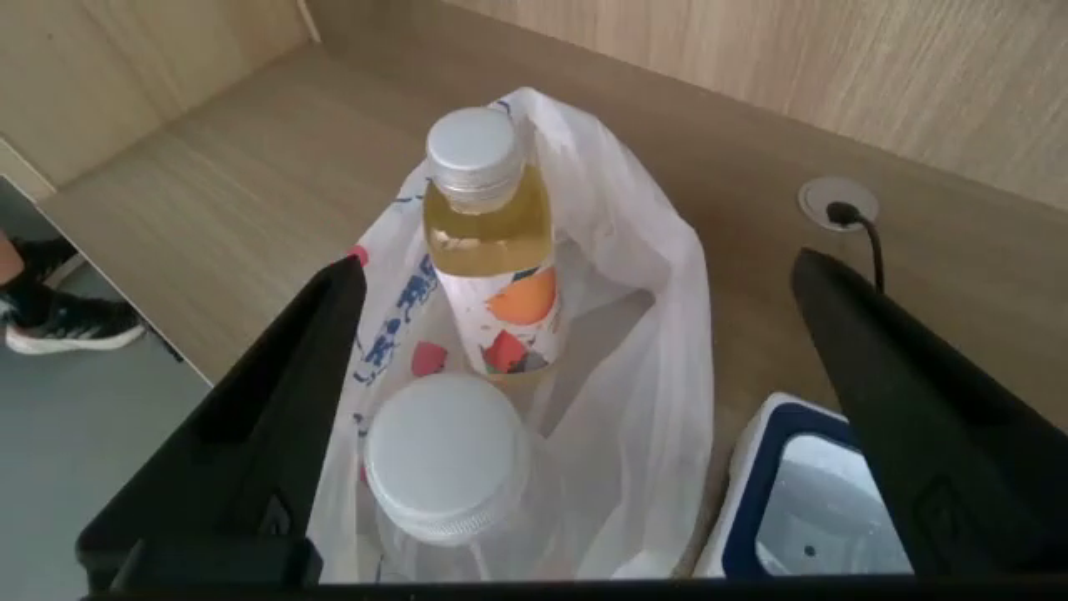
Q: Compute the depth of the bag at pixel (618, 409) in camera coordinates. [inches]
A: About 12.7 inches.
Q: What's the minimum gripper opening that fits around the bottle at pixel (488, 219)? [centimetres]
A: That'd be about 6.0 centimetres.
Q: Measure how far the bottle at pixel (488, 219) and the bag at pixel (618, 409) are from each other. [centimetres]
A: Around 14.6 centimetres.
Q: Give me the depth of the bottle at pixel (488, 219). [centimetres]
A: The camera is 24.8 centimetres from the bottle at pixel (488, 219).
